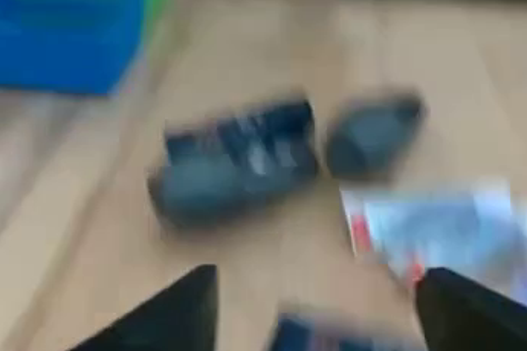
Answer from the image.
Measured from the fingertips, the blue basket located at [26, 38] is 0.326 metres away.
